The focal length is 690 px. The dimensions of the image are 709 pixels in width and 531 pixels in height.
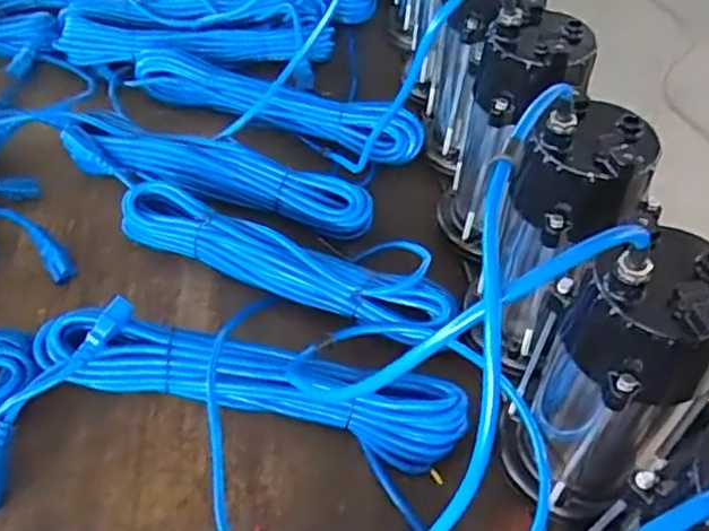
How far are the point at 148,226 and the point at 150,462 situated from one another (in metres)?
0.233

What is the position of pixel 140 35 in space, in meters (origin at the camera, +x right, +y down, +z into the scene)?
(-0.277, -0.298, 0.892)

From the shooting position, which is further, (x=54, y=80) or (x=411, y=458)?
(x=54, y=80)

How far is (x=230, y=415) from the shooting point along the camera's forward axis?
0.577 m

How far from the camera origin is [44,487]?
1.760ft

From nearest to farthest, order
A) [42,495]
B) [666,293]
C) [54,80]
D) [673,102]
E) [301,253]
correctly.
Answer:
[666,293], [42,495], [301,253], [54,80], [673,102]

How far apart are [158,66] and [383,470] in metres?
0.585

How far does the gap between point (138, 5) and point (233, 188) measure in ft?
1.249

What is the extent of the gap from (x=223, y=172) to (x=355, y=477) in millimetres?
344

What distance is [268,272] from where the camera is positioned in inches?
25.27

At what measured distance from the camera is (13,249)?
2.289 ft

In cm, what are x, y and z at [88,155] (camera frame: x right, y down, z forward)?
(-28.3, -11.7, 73.3)

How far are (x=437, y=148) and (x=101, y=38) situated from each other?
1.526ft

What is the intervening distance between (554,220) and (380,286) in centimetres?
19.6

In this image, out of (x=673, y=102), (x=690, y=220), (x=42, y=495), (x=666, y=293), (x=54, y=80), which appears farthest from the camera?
(x=673, y=102)

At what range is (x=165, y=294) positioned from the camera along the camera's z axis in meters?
0.657

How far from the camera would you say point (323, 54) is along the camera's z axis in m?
0.925

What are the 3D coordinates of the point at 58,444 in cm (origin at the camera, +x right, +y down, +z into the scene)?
(-24.4, 14.7, 56.5)

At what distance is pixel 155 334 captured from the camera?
1.901 feet

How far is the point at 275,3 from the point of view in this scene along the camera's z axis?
37.05 inches

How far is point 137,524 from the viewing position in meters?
0.518

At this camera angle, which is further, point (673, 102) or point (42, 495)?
point (673, 102)
